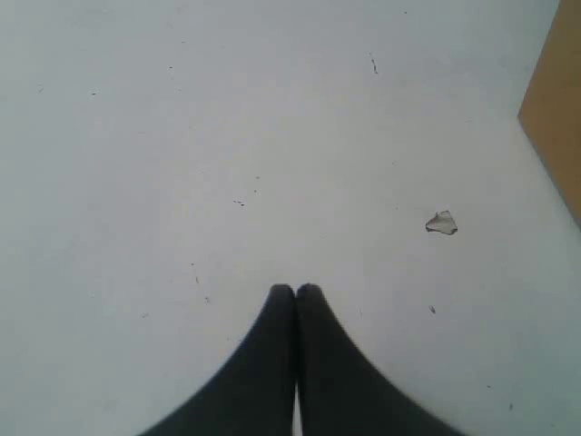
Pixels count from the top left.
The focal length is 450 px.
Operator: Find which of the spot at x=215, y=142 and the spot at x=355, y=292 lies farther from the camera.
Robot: The spot at x=215, y=142.
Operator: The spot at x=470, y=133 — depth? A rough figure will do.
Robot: That's 0.38 meters.
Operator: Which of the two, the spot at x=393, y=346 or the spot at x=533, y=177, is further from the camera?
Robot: That would be the spot at x=533, y=177.
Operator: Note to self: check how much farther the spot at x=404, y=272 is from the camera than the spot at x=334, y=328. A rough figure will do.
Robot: The spot at x=404, y=272 is farther by 0.19 meters.
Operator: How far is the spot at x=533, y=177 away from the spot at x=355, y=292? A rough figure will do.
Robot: Roughly 0.18 meters.
